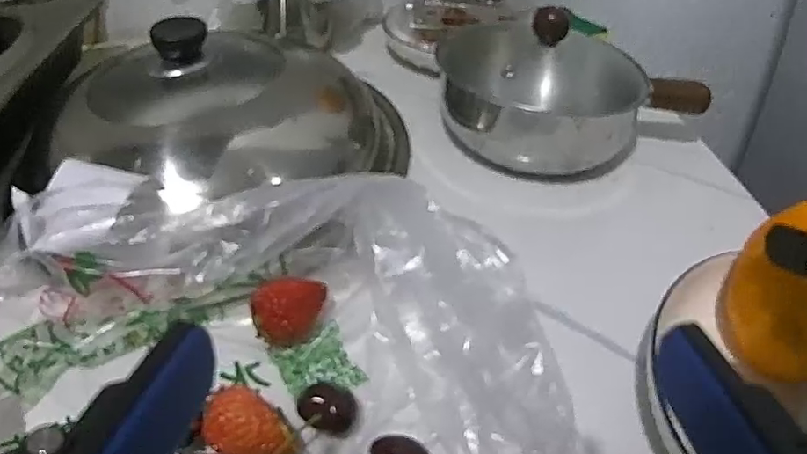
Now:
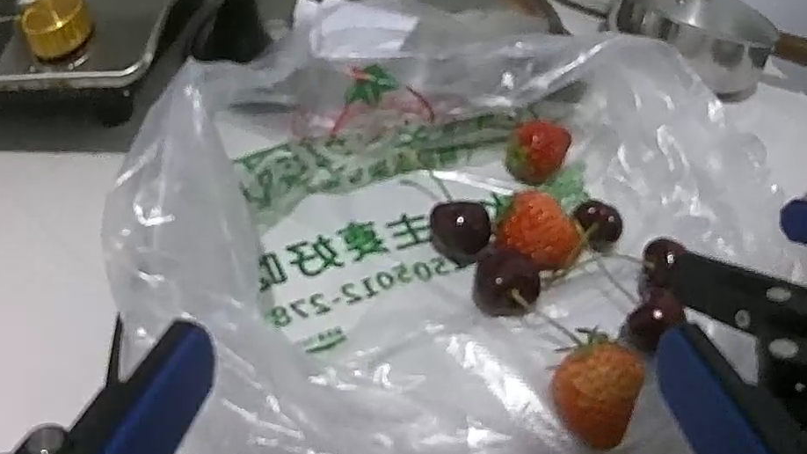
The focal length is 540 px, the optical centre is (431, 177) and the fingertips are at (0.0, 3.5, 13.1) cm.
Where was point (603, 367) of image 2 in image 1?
out of view
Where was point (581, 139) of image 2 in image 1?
[343, 288]
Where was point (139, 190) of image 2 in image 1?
out of view
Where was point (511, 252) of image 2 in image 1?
out of view
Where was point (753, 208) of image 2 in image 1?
[515, 386]
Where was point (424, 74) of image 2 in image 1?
[132, 256]
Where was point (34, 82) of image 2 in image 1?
out of view
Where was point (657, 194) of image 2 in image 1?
[418, 359]
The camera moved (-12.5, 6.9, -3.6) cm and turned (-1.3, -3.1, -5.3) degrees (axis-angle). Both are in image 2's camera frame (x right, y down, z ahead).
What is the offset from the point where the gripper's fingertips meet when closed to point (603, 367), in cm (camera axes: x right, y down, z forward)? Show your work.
Match in image 1: out of view, so can't triangulate
Depth ≈ 17.5 cm
Right of the camera ≈ 6.1 cm
Down from the camera ≈ 6.7 cm
Offset = (right, down, depth) − fingertips = (6.1, 6.7, 17.5) − (0.0, 3.5, 13.1) = (6.1, 3.2, 4.4) cm
If I closed now, would that point be between the fingertips? no
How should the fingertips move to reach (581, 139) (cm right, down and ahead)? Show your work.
Match in image 1: (343, 288)
Lens distortion: small
Without the rotation = (343, 288) rotated by (1.3, 3.1, 5.3) degrees = (364, 267)
Parallax in x = 364 − 581 = -217 px
Pixels from centre = 364 − 431 = -67 px
Depth = (focal length × move right − pixels from centre × move ahead) ÷ parallax = (540 × (-12.5) − (-67) × (-3.6)) ÷ (-217) = (-6750 − 241.2) ÷ (-217) = -6991.2 ÷ (-217) = 32.2 cm
Right of the camera ≈ 9.2 cm
Down from the camera ≈ -2.3 cm
Offset = (right, down, depth) − fingertips = (9.2, -2.3, 32.2) − (0.0, 3.5, 13.1) = (9.2, -5.8, 19.1) cm
If I closed now, would that point be between the fingertips? no
